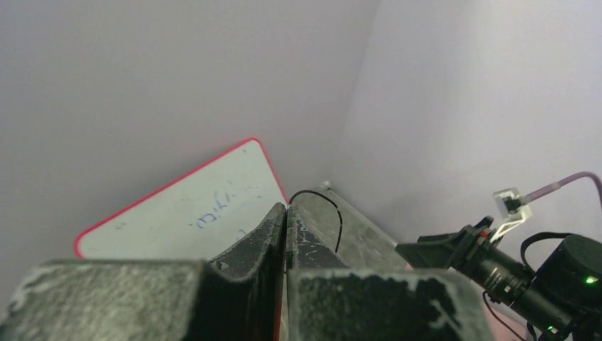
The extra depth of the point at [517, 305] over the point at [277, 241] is 28 cm.
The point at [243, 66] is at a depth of 59 cm.
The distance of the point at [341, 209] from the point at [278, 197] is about 29 cm.
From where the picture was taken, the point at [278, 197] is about 76 cm away.
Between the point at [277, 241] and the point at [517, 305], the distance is 42 cm.
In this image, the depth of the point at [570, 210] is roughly 60 cm.
